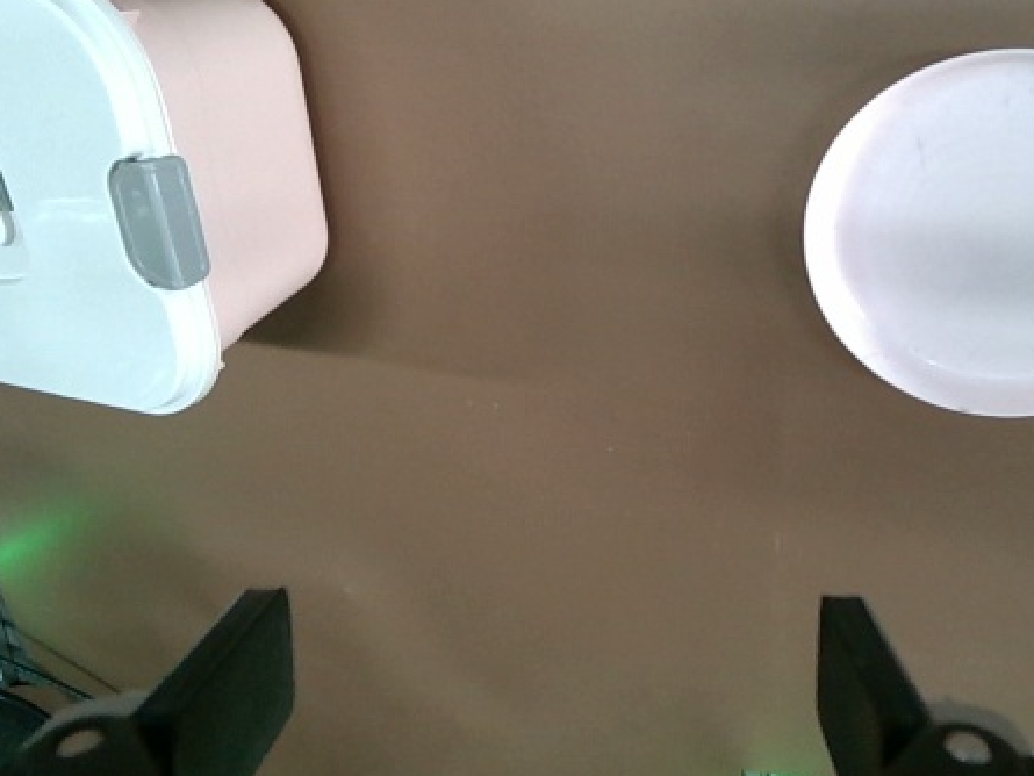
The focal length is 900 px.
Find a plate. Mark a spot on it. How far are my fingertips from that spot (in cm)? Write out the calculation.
Where the fingertips would meet: at (565, 617), depth ≈ 16.4 cm
Plate: at (1018, 210), depth ≈ 42.9 cm
Ahead = object depth − fingertip depth = 42.9 − 16.4 = 26.5 cm
Right of the fingertips ≈ 20.0 cm
Down from the fingertips ≈ -9.8 cm
Total distance = √(ahead² + right² + down²) = √(26.5² + 20.0² + (-9.8)²) = 34.6 cm
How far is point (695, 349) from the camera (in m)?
0.53
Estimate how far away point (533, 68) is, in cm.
49.4
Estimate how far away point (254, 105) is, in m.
0.50
